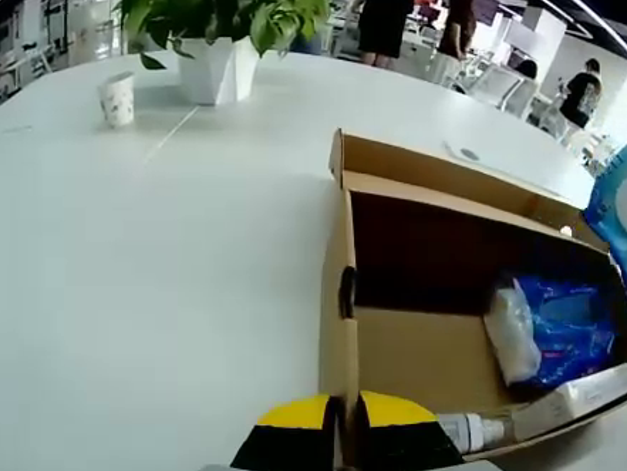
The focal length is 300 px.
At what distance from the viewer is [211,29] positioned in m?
0.35

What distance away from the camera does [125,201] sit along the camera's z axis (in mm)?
287

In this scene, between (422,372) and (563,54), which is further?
(563,54)

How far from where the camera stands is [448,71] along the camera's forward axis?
2291mm

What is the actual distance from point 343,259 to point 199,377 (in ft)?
0.42

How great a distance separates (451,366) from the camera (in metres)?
0.19

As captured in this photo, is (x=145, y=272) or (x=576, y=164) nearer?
(x=145, y=272)

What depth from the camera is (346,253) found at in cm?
14.0

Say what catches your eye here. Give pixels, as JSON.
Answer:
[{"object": "potted plant", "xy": [223, 2]}]

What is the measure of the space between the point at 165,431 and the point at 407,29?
3238 millimetres

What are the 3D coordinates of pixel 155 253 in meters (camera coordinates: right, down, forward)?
(-0.143, 0.014, 0.244)

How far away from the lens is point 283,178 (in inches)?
13.52

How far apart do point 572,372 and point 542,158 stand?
70.1cm

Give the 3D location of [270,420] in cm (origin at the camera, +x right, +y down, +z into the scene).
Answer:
(-1.5, 5.9, 8.3)

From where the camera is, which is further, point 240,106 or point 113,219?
point 240,106

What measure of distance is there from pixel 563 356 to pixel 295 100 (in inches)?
22.32

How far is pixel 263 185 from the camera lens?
328 mm

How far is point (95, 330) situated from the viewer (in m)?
0.18
